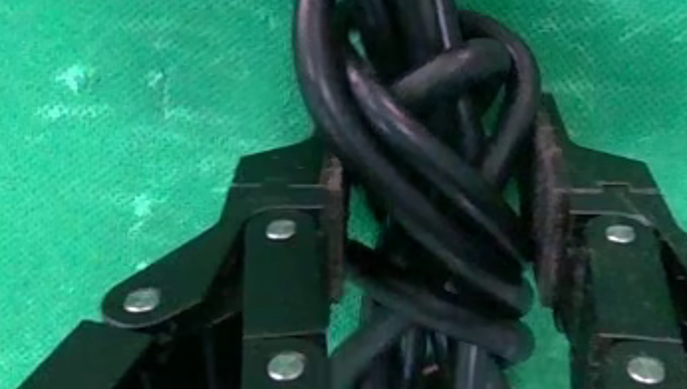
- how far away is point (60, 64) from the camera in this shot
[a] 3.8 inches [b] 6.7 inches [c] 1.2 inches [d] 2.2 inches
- b
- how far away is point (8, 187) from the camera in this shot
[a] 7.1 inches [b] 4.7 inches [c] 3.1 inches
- a
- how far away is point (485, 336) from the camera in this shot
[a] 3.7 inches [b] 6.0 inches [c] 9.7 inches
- b
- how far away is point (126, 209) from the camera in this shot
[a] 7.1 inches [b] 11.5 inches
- a
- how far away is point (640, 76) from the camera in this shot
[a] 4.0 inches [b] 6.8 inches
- b
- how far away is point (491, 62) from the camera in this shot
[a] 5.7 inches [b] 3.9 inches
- a
